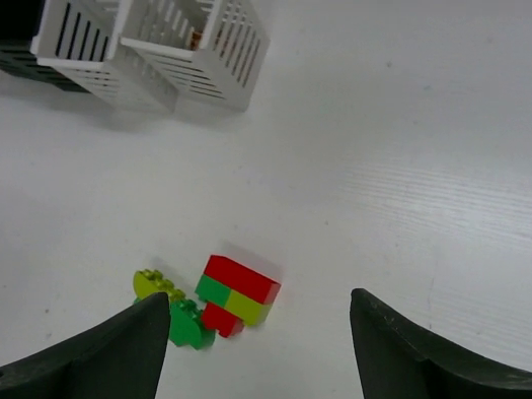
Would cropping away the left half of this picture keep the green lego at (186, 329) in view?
no
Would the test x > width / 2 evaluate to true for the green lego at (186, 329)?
no
